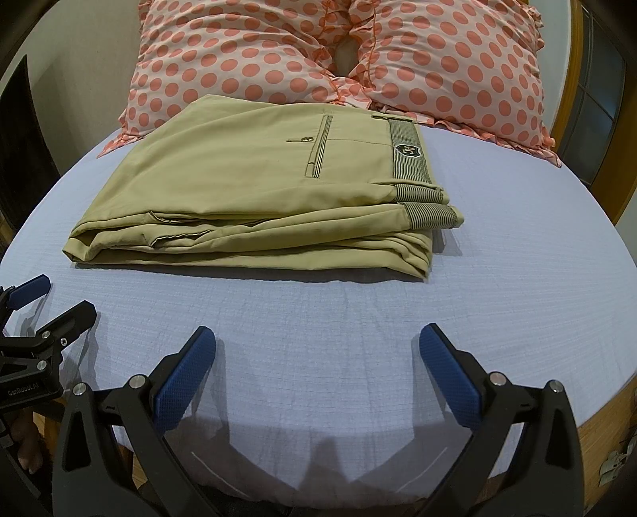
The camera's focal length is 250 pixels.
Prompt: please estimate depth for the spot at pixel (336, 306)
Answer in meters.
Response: About 0.127 m.

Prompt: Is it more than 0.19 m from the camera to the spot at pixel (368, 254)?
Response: No.

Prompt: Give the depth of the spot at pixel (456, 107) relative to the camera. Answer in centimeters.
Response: About 29.2 cm.

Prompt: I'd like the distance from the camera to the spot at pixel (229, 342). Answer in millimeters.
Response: About 114 mm.

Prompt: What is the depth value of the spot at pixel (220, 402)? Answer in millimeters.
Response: About 94 mm.

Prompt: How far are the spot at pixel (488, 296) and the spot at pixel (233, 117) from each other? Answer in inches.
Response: About 11.3 in.

